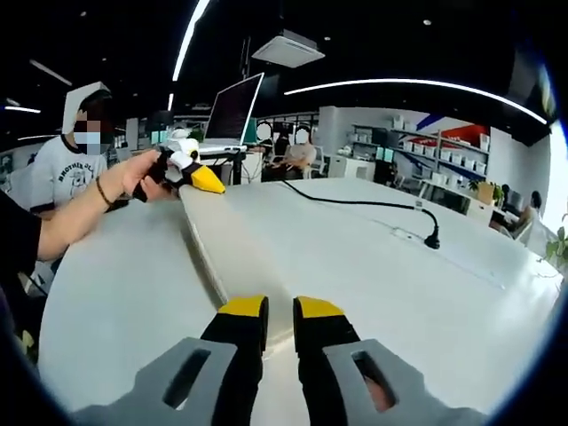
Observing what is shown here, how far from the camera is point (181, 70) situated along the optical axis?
2.892 m

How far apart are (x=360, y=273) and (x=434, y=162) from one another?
16.351 feet

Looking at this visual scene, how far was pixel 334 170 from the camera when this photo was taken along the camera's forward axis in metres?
3.267

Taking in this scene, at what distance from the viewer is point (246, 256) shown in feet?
0.536

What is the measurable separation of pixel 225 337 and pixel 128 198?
501 mm

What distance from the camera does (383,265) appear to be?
230 mm

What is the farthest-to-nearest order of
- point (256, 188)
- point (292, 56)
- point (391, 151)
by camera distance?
1. point (391, 151)
2. point (292, 56)
3. point (256, 188)

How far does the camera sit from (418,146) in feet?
11.820

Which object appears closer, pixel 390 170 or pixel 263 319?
pixel 263 319

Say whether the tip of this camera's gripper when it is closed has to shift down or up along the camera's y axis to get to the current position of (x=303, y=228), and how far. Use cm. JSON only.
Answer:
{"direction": "up", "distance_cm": 2.7}

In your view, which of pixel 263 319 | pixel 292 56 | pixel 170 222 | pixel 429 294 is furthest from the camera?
pixel 292 56

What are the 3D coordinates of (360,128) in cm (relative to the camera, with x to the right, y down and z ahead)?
(236.8, -251.5, 483.0)

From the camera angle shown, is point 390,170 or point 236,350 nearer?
point 236,350

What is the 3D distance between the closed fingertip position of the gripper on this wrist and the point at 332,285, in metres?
0.084

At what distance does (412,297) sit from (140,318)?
288 mm

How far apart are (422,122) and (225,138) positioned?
5.292 metres

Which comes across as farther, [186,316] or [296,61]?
[296,61]

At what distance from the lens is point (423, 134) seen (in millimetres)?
3420

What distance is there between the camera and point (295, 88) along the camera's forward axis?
13.985ft

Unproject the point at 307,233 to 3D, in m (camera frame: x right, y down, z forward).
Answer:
(0.044, 0.036, 0.310)

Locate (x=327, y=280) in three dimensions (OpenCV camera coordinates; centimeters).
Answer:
(5.3, 7.8, 20.0)

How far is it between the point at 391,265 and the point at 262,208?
11.17 inches

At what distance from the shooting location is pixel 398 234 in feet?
1.074

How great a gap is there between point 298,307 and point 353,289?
126 millimetres

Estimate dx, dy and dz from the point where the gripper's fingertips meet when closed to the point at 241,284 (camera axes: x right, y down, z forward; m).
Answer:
(-0.042, 0.001, 0.009)

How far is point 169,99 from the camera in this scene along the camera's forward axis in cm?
414.3

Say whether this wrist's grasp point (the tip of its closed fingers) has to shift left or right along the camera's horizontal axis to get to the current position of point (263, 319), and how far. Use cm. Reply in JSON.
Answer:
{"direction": "left", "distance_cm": 2.0}
